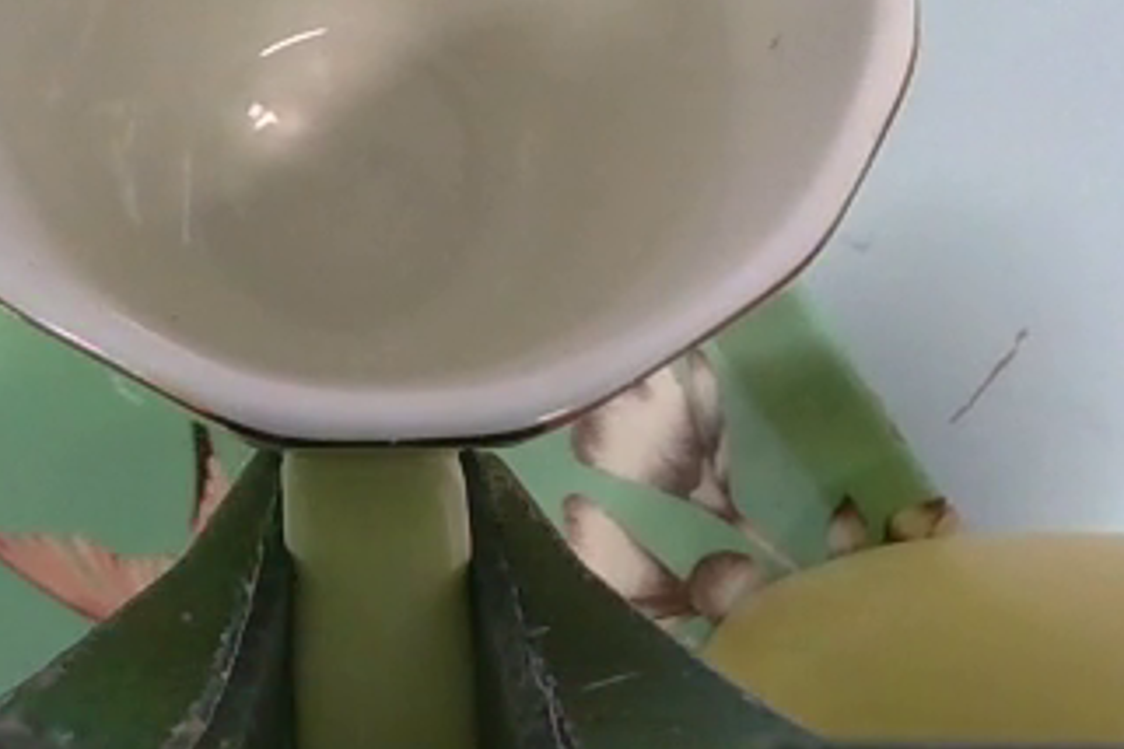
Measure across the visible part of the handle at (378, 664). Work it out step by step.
Physical size ≈ 1.1 cm
Edges: (295, 666), (470, 662)
Apparent size = √((470 − 295)² + (666 − 662)²) = 175 px
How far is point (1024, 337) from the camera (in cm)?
26.2
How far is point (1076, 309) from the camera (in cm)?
26.6
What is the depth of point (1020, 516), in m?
0.259
